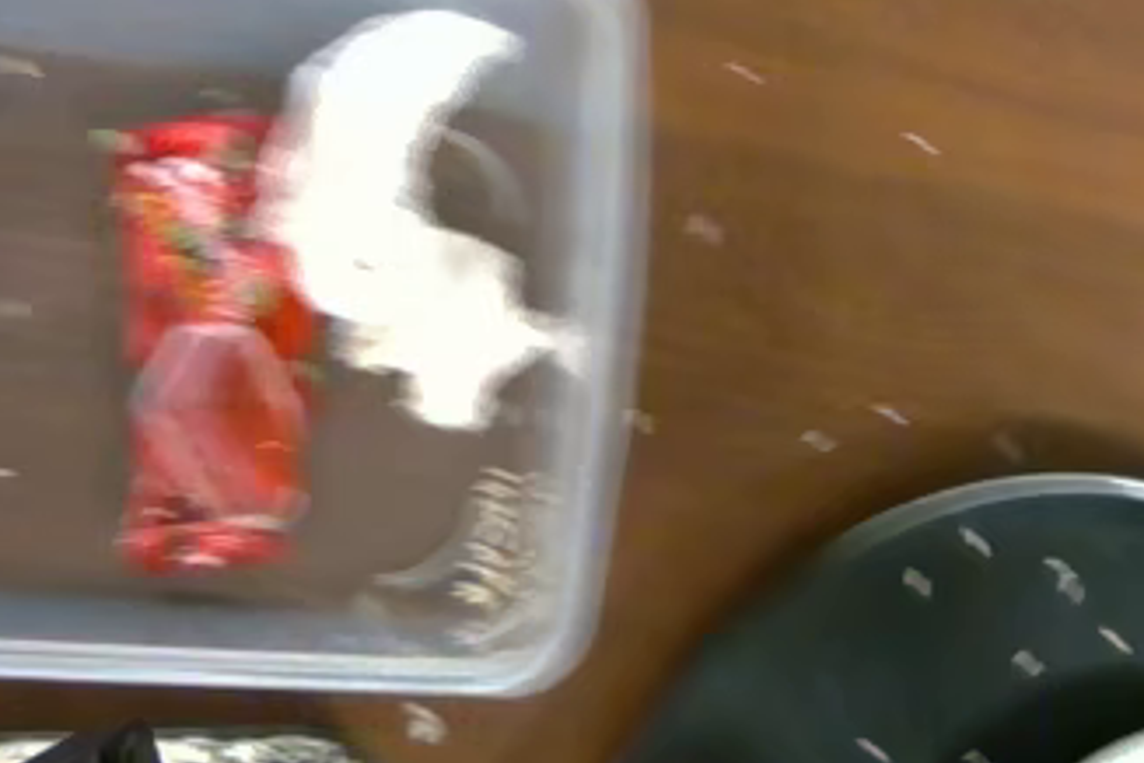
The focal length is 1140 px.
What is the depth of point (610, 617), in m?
0.357
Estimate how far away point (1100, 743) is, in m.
0.381
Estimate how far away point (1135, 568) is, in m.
0.394
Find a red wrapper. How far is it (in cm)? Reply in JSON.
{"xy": [218, 313], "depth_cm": 33.6}
